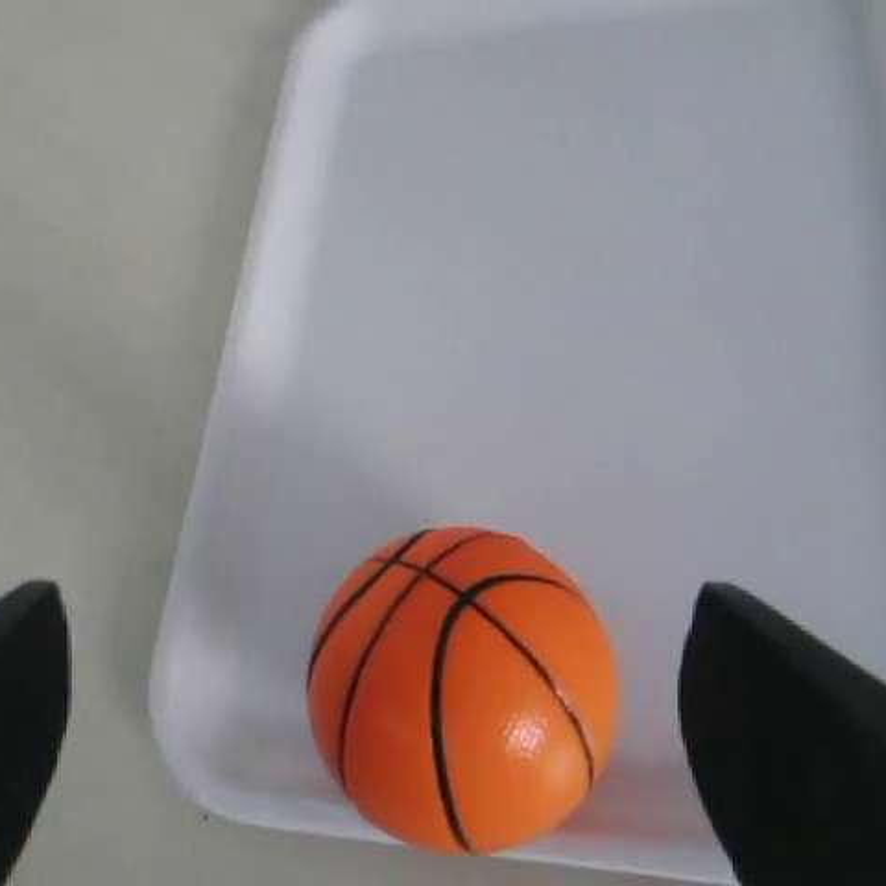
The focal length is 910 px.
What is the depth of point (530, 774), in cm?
14.4
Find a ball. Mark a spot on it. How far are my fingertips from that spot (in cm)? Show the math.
Where the fingertips would meet: at (381, 647), depth ≈ 12.0 cm
Ball: at (462, 689), depth ≈ 14.5 cm
Forward = object depth - fingertip depth = 14.5 - 12.0 = 2.5 cm
Right of the fingertips ≈ 1.3 cm
Down from the fingertips ≈ 1.3 cm
Distance = sqrt(forward^2 + right^2 + down^2) = sqrt(2.5^2 + 1.3^2 + 1.3^2) = 3.1 cm
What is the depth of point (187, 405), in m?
0.267
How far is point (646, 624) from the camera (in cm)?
20.7
